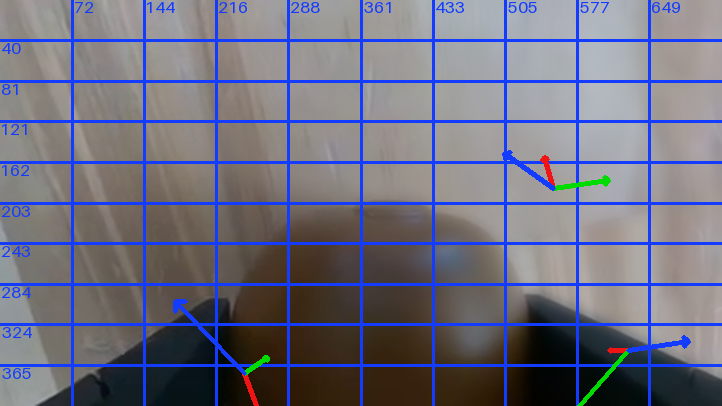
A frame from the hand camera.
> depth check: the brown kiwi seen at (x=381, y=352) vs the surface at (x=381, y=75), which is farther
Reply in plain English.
Depth comparison of the brown kiwi seen at (x=381, y=352) and the surface at (x=381, y=75): the farther is the surface at (x=381, y=75).
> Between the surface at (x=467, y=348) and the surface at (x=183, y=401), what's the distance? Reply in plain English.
The surface at (x=467, y=348) and the surface at (x=183, y=401) sit about 40 mm from each other.
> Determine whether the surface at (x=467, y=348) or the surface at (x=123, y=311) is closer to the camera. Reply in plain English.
Between the surface at (x=467, y=348) and the surface at (x=123, y=311), the one closer to the camera is the surface at (x=467, y=348).
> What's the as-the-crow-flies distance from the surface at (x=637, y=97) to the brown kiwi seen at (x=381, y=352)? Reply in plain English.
In the real scene, the surface at (x=637, y=97) and the brown kiwi seen at (x=381, y=352) are separated by 81 mm, point to point.
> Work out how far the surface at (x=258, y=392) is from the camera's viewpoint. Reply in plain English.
The depth at the surface at (x=258, y=392) is 88 mm.
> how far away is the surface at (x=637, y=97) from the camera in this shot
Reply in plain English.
The surface at (x=637, y=97) is at a depth of 126 mm.
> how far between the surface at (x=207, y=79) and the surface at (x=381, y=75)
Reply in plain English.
A straight line from the surface at (x=207, y=79) to the surface at (x=381, y=75) would be 34 mm long.
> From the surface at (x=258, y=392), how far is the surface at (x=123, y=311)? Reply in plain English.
The actual distance between the surface at (x=258, y=392) and the surface at (x=123, y=311) is close to 48 mm.
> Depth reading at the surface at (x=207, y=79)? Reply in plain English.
The surface at (x=207, y=79) is at a depth of 114 mm.
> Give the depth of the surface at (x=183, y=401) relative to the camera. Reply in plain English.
Seen from the camera, the surface at (x=183, y=401) lies at a depth of 75 mm.
